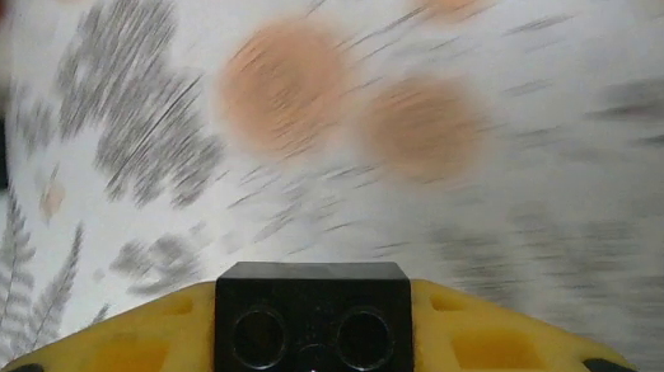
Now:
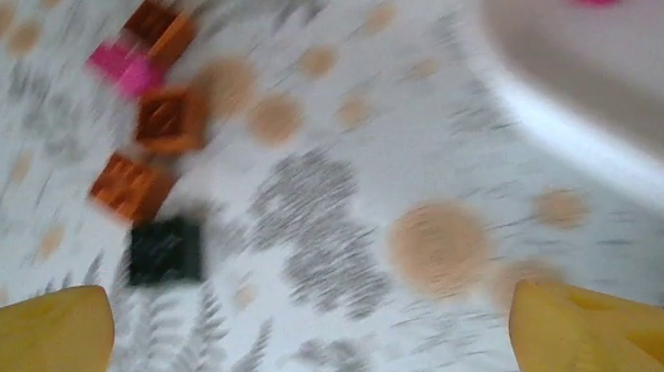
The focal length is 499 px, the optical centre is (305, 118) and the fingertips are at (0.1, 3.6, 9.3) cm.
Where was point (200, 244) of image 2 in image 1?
[6, 142]
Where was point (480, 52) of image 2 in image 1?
out of view
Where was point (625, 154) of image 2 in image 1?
out of view
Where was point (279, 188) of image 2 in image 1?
[86, 50]
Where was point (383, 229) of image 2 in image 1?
[210, 76]
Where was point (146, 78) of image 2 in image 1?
out of view
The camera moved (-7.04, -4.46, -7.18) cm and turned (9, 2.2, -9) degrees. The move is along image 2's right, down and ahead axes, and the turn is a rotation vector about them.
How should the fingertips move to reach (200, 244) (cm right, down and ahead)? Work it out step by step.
Match in image 1: (6, 142)
Lens distortion: small
With the camera's turn undone = (6, 142) rotated by (-9, -2.2, 9) degrees = (-31, 172)
Parallax in x = -31 − 200 = -231 px
Pixels from centre = -31 − 305 = -336 px
Depth = (focal length × move right − pixels from centre × move ahead) ÷ parallax = (499 × (-7.04) − (-336) × (-7.18)) ÷ (-231) = (-3512.96 − 2412.48) ÷ (-231) = -5925.44 ÷ (-231) = 25.7 cm
Right of the camera = (x − centre x) × depth ÷ focal length = (200 − 305) × 25.7 ÷ 499 = -5.4 cm
Down from the camera = (y − centre y) × depth ÷ focal length = (244 − 118) × 25.7 ÷ 499 = 6.5 cm
From the fingertips = (right, down, depth) − fingertips = (-5.4, 6.5, 25.7) − (0.1, 3.6, 9.3) = (-5.5, 2.9, 16.4) cm
Between the fingers? no
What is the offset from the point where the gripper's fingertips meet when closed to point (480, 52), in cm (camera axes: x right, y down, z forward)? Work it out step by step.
Match in image 1: out of view, so can't triangulate
Depth ≈ 17.7 cm
Right of the camera = (x − centre x) × depth ÷ focal length = (480 − 305) × 17.7 ÷ 499 = 6.2 cm
Down from the camera = (y − centre y) × depth ÷ focal length = (52 − 118) × 17.7 ÷ 499 = -2.3 cm
From the fingertips = (right, down, depth) − fingertips = (6.2, -2.3, 17.7) − (0.1, 3.6, 9.3) = (6.1, -5.9, 8.4) cm
Between the fingers? no
